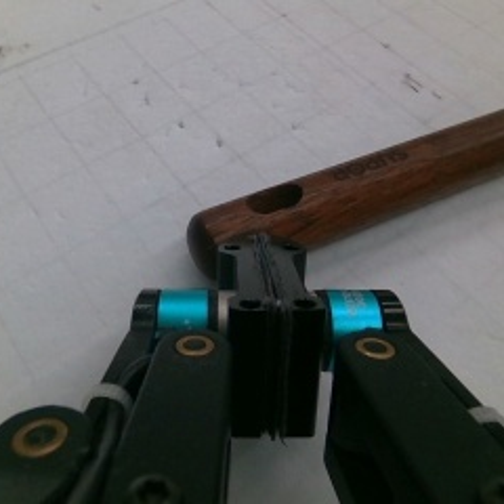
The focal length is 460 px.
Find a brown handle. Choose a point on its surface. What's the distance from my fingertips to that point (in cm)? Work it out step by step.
Where the fingertips would meet: pixel (253, 282), depth ≈ 11.4 cm
Brown handle: pixel (349, 196), depth ≈ 10.1 cm
Ahead = object depth − fingertip depth = 10.1 − 11.4 = -1.3 cm
Right of the fingertips ≈ 2.0 cm
Down from the fingertips ≈ -2.0 cm
Distance = √(ahead² + right² + down²) = √((-1.3)² + 2.0² + (-2.0)²) = 3.1 cm
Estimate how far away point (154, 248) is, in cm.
12.3
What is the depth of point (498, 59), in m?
0.17
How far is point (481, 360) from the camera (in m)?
0.11
